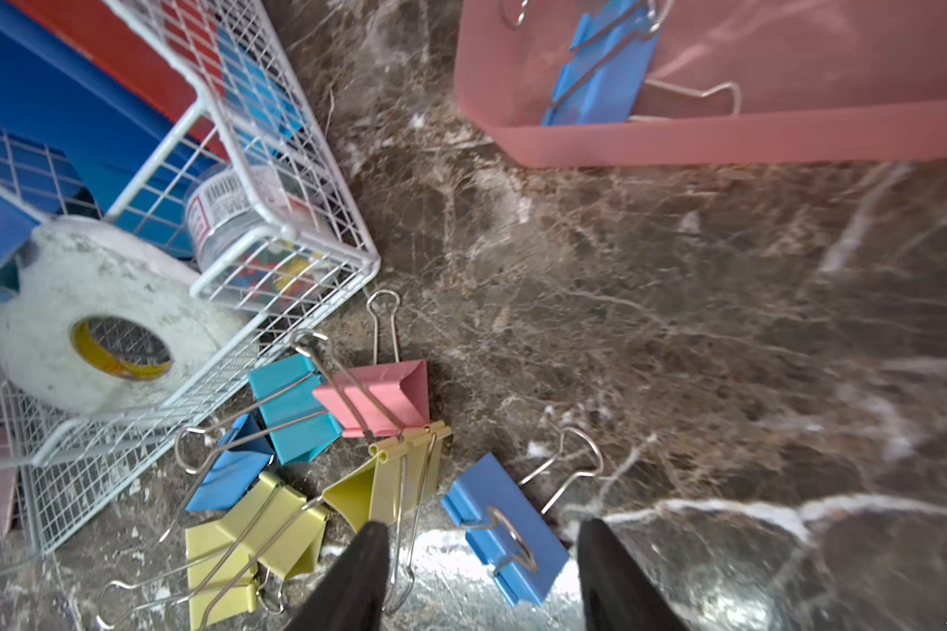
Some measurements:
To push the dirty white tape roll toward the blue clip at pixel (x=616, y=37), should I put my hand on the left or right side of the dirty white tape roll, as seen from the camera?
left
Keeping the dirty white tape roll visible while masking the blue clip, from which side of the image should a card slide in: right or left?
right
